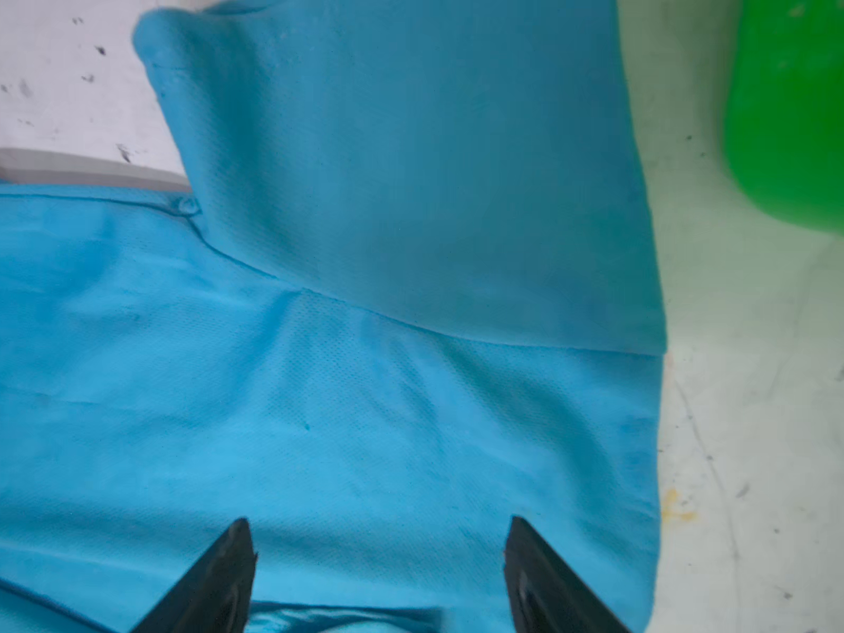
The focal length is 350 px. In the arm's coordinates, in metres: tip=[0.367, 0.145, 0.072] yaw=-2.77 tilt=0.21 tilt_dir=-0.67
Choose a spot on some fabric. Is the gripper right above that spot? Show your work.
Fabric: pixel (352, 350)
Where the gripper would land: (390, 422)
Gap right in the picture ≈ -0.015 m
Gap up in the picture ≈ 0.030 m
Picture right, in the arm's axes = (cos(yaw), sin(yaw)) = (cos(-2.77), sin(-2.77)) = (-0.932, -0.363)
Picture up, in the arm's axes = (-sin(yaw), cos(yaw)) = (0.363, -0.932)
Move = gap right × picture right + gap up × picture up = -0.015 × (-0.932, -0.363) + 0.030 × (0.363, -0.932) = (0.025, -0.023) m
Goal = tip + move = (0.367, 0.145) + (0.025, -0.023) = (0.392, 0.122) m
Distance to move = √(0.025² + (-0.023)²) = 0.034 m
Lined up (within 0.02 m)? 0.034 ≥ 0.02, so no
